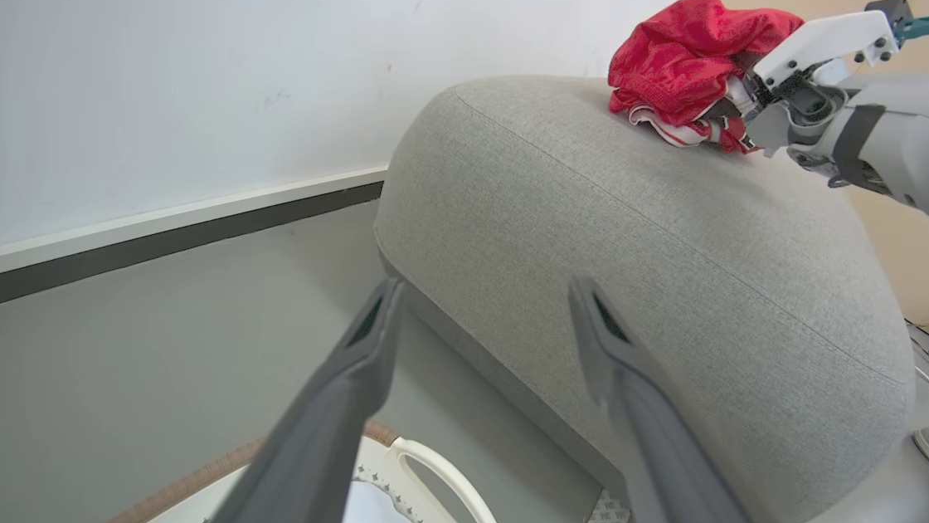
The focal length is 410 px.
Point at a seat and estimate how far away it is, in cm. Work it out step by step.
Pixel: (650, 215)
Endpoints: (383, 189), (908, 415)
Size in pixels = √((908 − 383)² + (415 − 189)²) = 572 px
Physical size ≈ 53.1 cm
Depth = focal length × physical size / size in pixels = 410 × 53.1 / 572 = 38.1 cm
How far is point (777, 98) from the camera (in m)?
0.351
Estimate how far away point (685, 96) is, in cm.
40.5
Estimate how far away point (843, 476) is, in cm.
30.8
